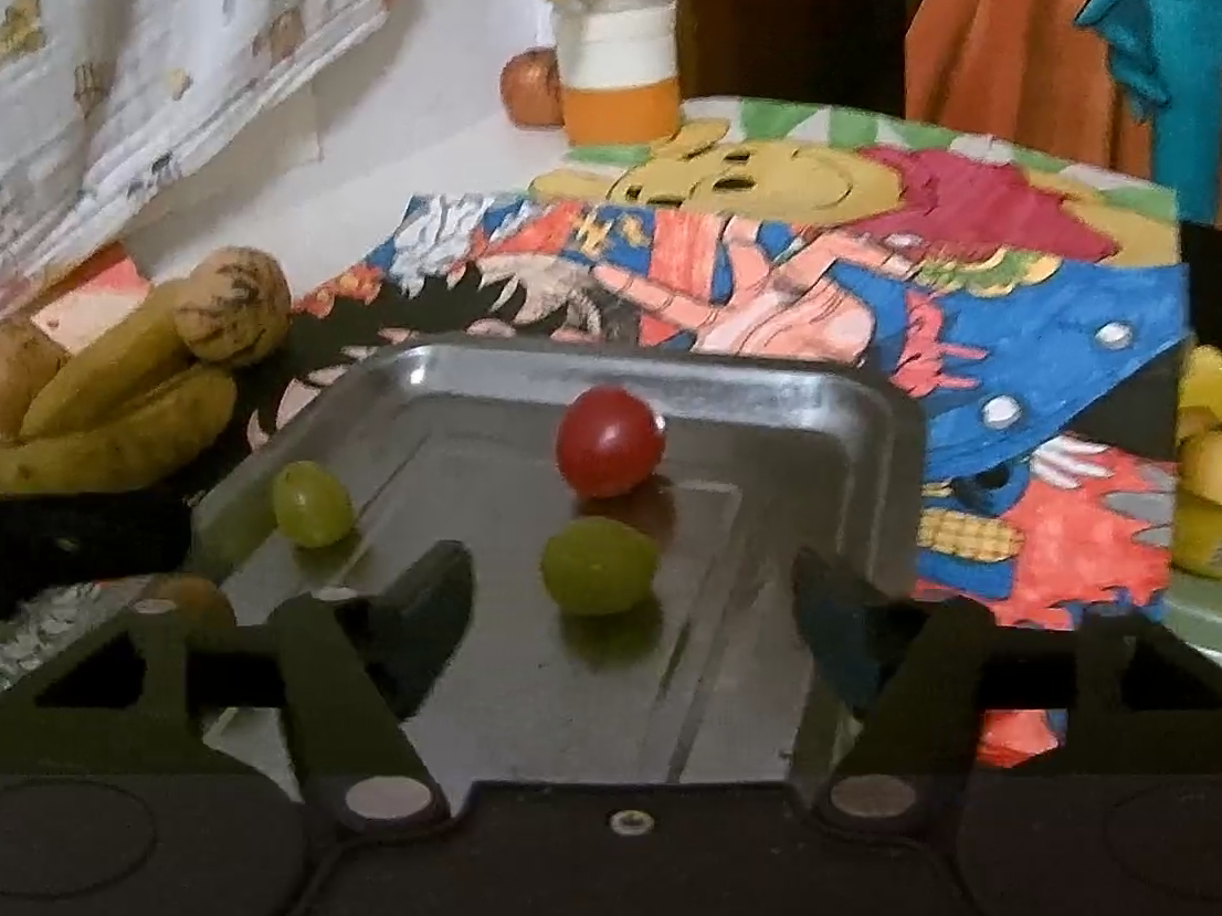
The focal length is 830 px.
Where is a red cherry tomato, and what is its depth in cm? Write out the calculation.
Pixel: (610, 440)
Edge pixels: (562, 477), (652, 407)
Size in the image = √((652 - 562)² + (477 - 407)²) = 114 px
Real size ≈ 3.2 cm
Distance from the camera = focal length · real size / size in the image = 830 · 3.2 / 114 = 23.3 cm
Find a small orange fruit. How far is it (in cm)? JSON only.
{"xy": [533, 88], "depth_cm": 56.6}
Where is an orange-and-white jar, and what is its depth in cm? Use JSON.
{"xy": [621, 70], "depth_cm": 49.5}
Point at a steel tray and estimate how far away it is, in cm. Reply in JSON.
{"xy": [845, 396], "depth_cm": 25.0}
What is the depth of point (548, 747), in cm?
16.7
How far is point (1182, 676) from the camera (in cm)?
6.6
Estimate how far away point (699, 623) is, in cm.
19.3
